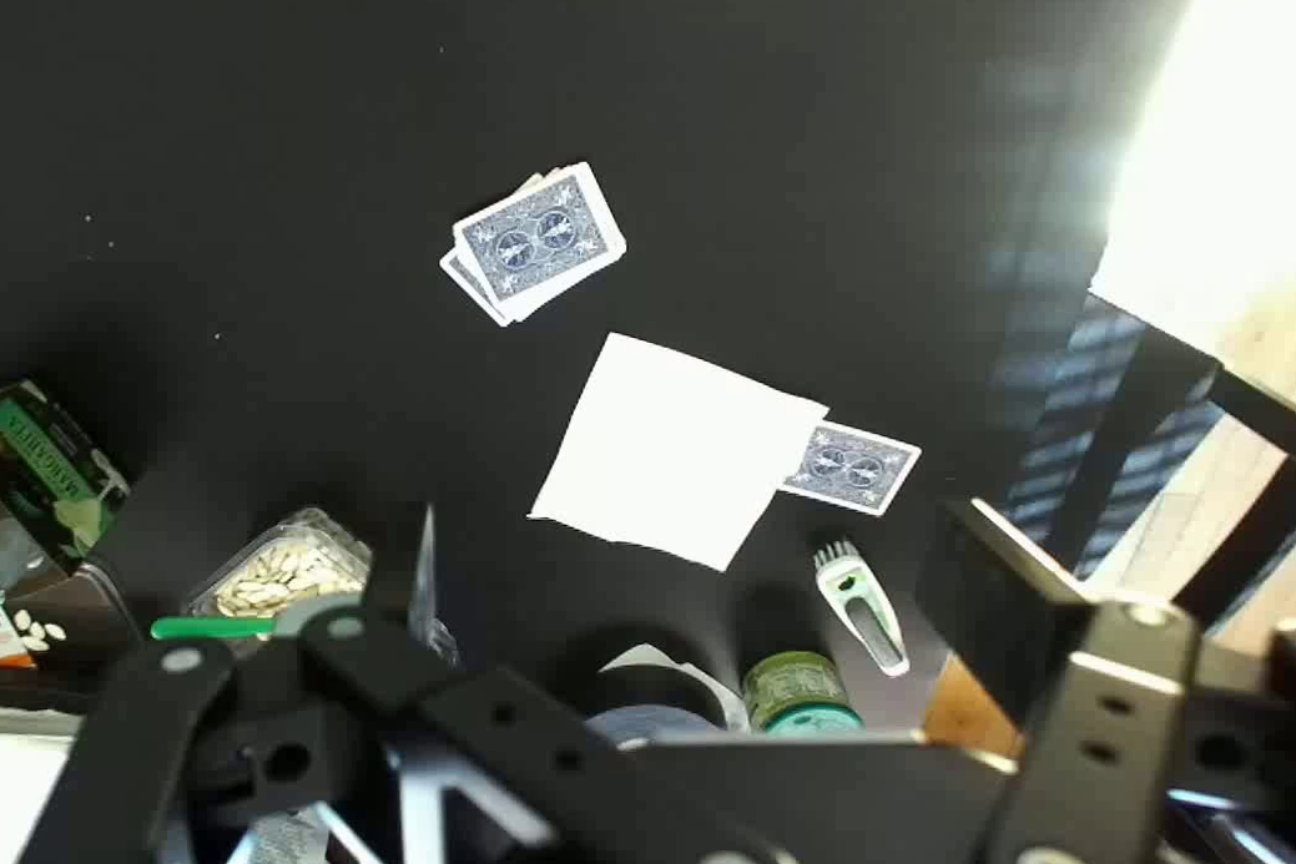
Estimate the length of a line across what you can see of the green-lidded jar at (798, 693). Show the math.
Actual size ≈ 7.7 cm
Edges: (746, 699), (844, 688)
Size in the image = √((844 − 746)² + (699 − 688)²) = 99 px
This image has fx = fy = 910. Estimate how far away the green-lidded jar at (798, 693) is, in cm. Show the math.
Depth = focal length × actual size ÷ size in the image = 910 × 7.7 ÷ 99 = 70.8 cm
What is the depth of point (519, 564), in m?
0.723
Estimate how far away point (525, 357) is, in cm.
63.1
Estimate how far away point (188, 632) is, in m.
0.656
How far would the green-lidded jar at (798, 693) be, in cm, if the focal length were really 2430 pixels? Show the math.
Depth = focal length × actual size ÷ size in the image = 2430 × 7.7 ÷ 99 = 189.0 cm
